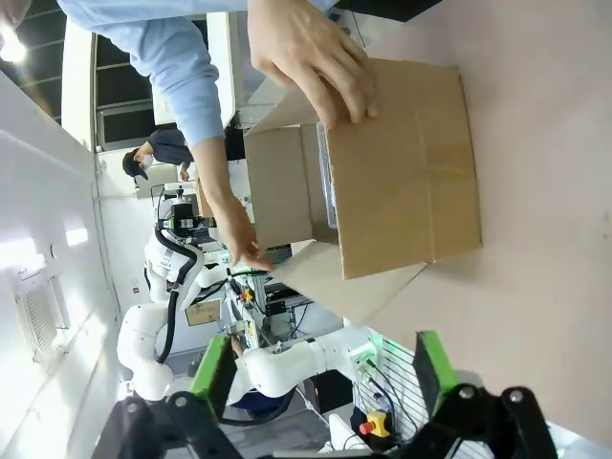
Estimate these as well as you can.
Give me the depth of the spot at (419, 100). About 33.8 cm.
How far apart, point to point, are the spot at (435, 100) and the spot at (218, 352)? About 34.7 cm.
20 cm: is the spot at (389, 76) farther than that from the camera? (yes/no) Yes.
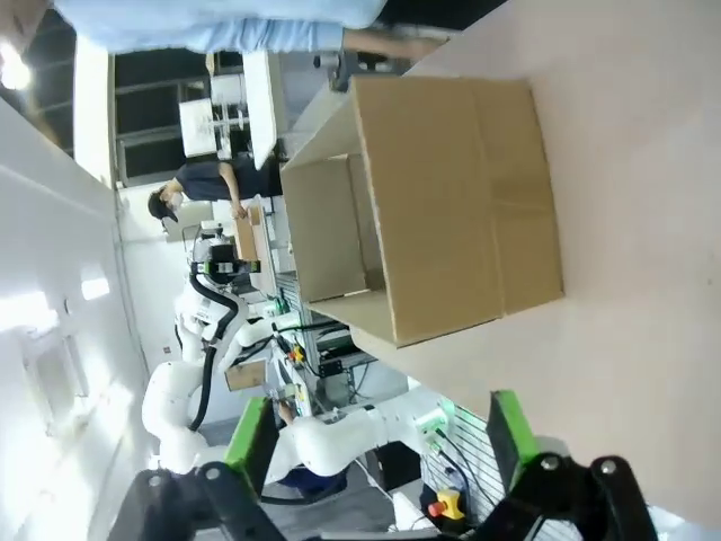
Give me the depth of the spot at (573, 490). About 8.5 cm.
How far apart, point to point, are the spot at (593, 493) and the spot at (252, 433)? About 9.6 cm.
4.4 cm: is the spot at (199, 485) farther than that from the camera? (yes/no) Yes.
